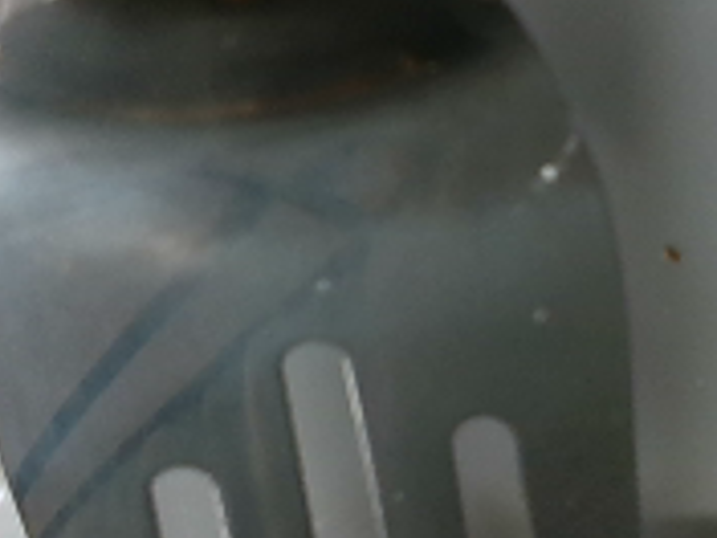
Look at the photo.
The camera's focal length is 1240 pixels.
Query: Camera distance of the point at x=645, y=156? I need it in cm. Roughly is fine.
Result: 14 centimeters
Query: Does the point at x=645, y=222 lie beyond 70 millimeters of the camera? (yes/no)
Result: Yes
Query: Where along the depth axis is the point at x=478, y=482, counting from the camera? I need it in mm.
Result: 137 millimeters
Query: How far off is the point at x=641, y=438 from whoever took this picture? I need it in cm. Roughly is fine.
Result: 15 centimeters
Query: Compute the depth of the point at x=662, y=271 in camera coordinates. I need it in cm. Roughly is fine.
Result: 15 centimeters
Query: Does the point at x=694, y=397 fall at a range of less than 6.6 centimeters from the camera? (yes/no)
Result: No
